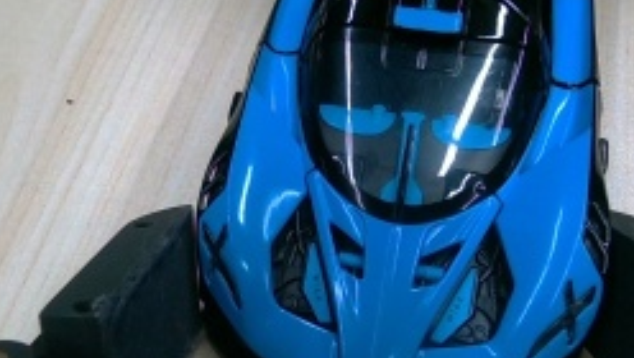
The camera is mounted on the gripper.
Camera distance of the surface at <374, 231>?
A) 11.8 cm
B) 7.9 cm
B
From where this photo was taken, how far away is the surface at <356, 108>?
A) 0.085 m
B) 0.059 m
A
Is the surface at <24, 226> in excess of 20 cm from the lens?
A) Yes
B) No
B
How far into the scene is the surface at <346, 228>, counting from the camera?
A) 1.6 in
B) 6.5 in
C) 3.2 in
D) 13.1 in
C
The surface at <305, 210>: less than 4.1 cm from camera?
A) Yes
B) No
B
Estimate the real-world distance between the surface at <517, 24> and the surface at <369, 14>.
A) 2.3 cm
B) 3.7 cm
A
